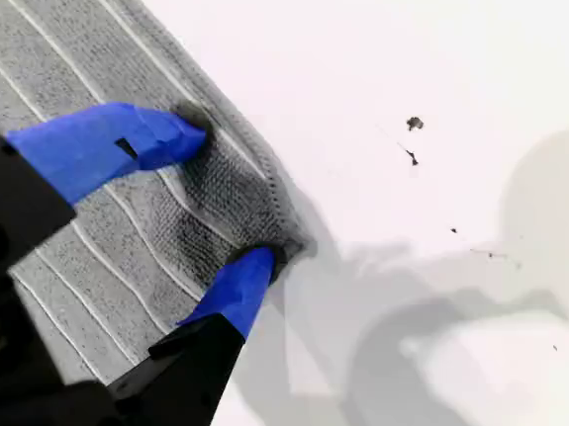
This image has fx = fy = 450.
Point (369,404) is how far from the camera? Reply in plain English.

The depth of point (369,404) is 15.7 cm.

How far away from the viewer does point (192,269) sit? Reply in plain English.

From the viewpoint of this photo, point (192,269) is 17.6 cm away.

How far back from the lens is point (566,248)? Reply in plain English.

Point (566,248) has a depth from the camera of 11.3 cm.

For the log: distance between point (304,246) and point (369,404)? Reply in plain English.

The distance separating point (304,246) and point (369,404) is roughly 6.1 cm.

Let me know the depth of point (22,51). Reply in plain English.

The distance between the camera and point (22,51) comes out to 17.2 cm.

